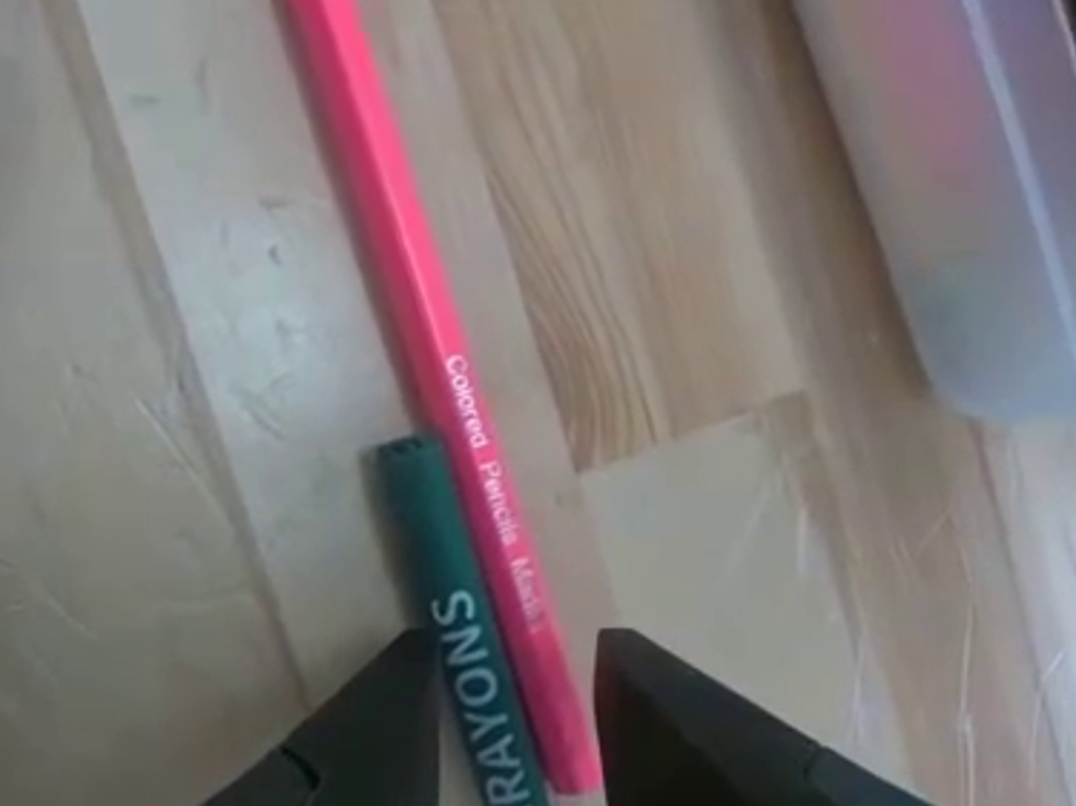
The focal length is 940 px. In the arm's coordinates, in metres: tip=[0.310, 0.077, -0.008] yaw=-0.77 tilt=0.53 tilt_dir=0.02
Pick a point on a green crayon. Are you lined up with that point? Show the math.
Green crayon: at (489, 735)
Where the gripper would land: (493, 660)
Error right in the picture ≈ -0.001 m
Error up in the picture ≈ -0.009 m
Picture right, in the arm's axes = (cos(yaw), sin(yaw)) = (cos(-0.77), sin(-0.77)) = (0.718, -0.696)
Picture up, in the arm's axes = (-sin(yaw), cos(yaw)) = (0.696, 0.718)
Move = error right × picture right + error up × picture up = -0.001 × (0.718, -0.696) + (-0.009) × (0.696, 0.718) = (-0.007, -0.006) m
Target = tip + move = (0.310, 0.077) + (-0.007, -0.006) = (0.303, 0.071) m
Length of the move = √((-0.007)² + (-0.006)²) = 0.009 m
Lined up (within 0.02 m)? 0.009 < 0.02, so yes
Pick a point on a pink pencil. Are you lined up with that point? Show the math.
Pink pencil: at (428, 359)
Where the gripper would land: (493, 660)
Error right in the picture ≈ -0.008 m
Error up in the picture ≈ 0.037 m
Picture right, in the arm's axes = (cos(yaw), sin(yaw)) = (cos(-0.77), sin(-0.77)) = (0.718, -0.696)
Picture up, in the arm's axes = (-sin(yaw), cos(yaw)) = (0.696, 0.718)
Move = error right × picture right + error up × picture up = -0.008 × (0.718, -0.696) + 0.037 × (0.696, 0.718) = (0.020, 0.032) m
Target = tip + move = (0.310, 0.077) + (0.020, 0.032) = (0.330, 0.109) m
Length of the move = √(0.020² + 0.032²) = 0.038 m
Lined up (within 0.02 m)? 0.038 ≥ 0.02, so no
